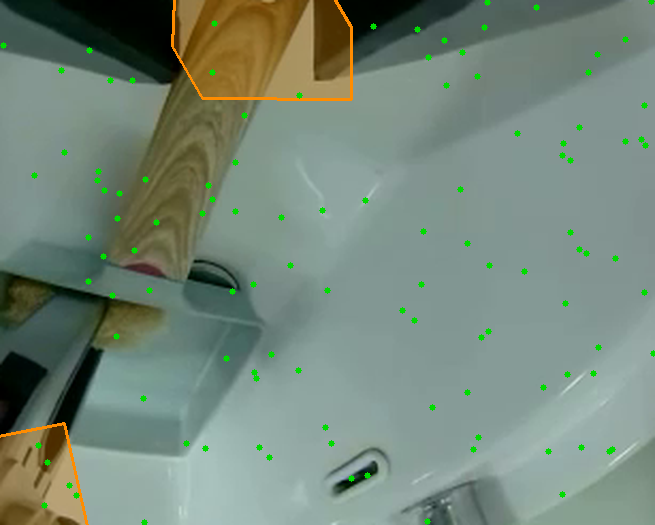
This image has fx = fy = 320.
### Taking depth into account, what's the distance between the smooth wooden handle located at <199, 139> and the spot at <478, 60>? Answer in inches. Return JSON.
{"answer_in": 5.8}

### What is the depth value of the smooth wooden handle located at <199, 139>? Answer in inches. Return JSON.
{"answer_in": 3.9}

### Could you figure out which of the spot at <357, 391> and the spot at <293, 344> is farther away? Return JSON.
{"answer": "spot at <293, 344>"}

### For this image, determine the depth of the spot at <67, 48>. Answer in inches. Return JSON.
{"answer_in": 1.8}

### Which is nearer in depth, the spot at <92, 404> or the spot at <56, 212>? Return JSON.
{"answer": "spot at <56, 212>"}

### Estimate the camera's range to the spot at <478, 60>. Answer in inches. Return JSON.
{"answer_in": 5.8}

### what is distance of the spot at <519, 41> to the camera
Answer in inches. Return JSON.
{"answer_in": 5.2}

